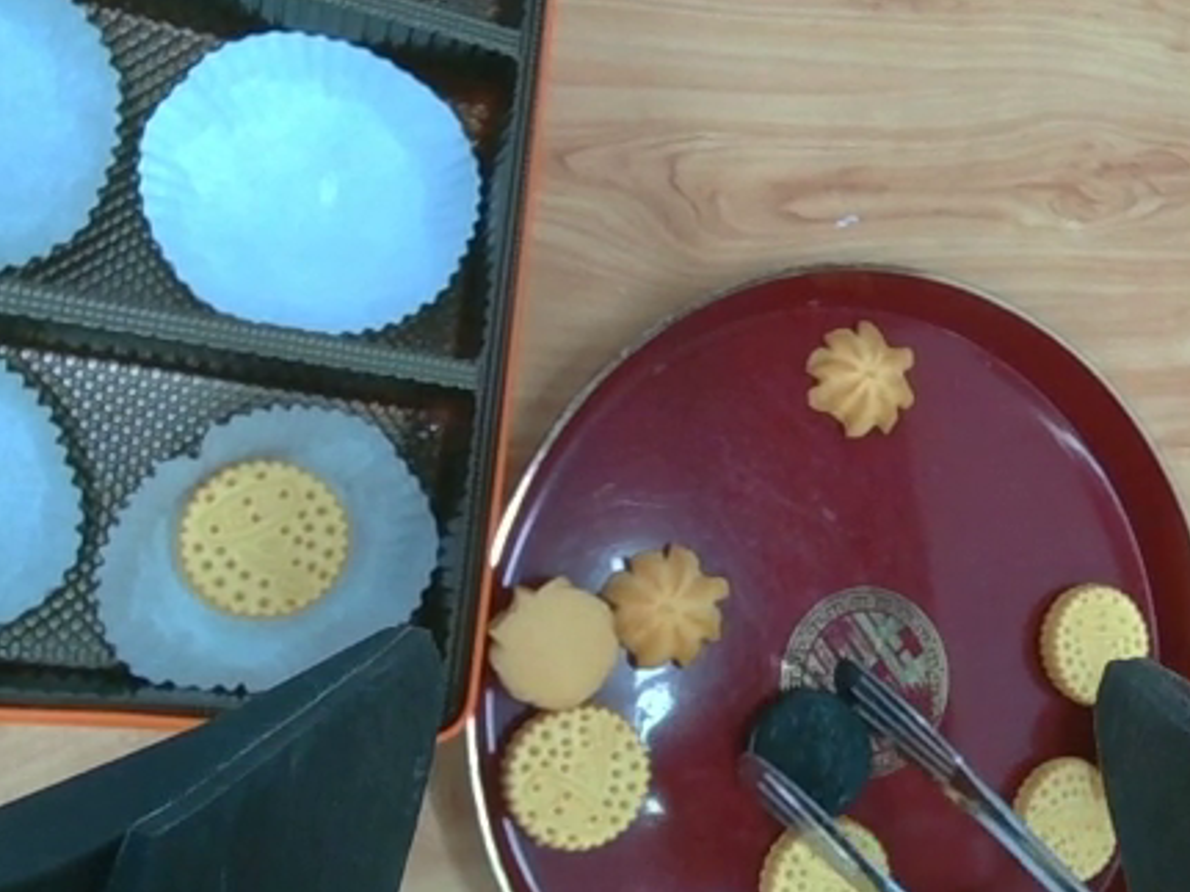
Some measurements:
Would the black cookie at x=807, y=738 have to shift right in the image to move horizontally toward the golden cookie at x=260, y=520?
no
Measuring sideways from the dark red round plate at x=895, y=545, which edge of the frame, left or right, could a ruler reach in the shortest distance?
right
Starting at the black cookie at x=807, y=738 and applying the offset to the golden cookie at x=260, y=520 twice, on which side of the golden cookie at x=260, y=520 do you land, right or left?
left
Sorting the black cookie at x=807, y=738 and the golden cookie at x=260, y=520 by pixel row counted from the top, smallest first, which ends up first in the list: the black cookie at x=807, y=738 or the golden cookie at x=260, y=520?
the golden cookie
